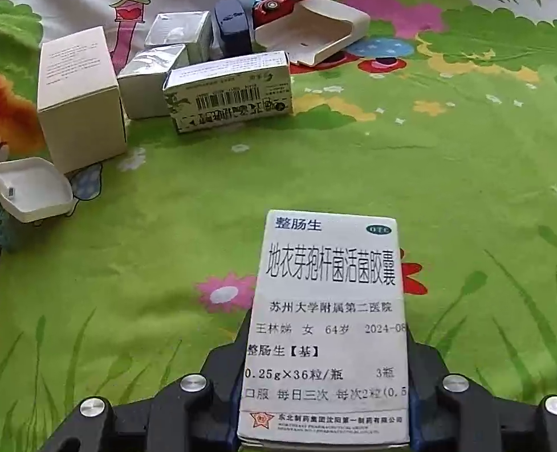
Operator: Guess how far point 131,305 is from the lens. Answer in cm.
Robot: The camera is 14.2 centimeters from point 131,305.
Operator: Can you tell me whether point 425,290 or point 320,267 is closer to the camera?
Robot: Looks like point 320,267.
Operator: Tell me how far it is between point 425,290 and point 398,372. Answer in cm.
Robot: About 6.1 centimeters, straight-line.
Operator: Is point 282,66 less than 8 centimeters away from where the picture was taken? (Y/N)
Robot: N
Operator: At what distance from the camera does point 398,372 appear in cm?
Robot: Somewhere near 7.7 centimeters.
Operator: How much further from the lens than point 305,444 is point 499,244 in cm?
Robot: My estimate is 6.8 centimeters.
Operator: What distance separates point 282,66 from point 320,267 in cm?
Robot: I get 13.2 centimeters.
